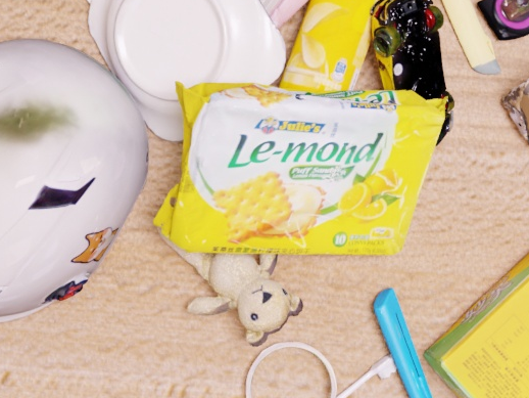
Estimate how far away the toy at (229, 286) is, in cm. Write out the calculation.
Edges: (168, 242), (302, 307)
Real span ≈ 13.8 cm
Apparent span = √((302 − 168)² + (307 − 242)²) = 149 px
Focal length ≈ 940 px
Distance = focal length × real span ÷ apparent span = 940 × 13.8 ÷ 149 = 87.1 cm
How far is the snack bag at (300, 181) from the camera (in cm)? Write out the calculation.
Edges: (181, 162), (426, 173)
Real span ≈ 21.8 cm
Apparent span = √((426 − 181)² + (173 − 162)²) = 245 px
Distance = focal length × real span ÷ apparent span = 940 × 21.8 ÷ 245 = 83.6 cm
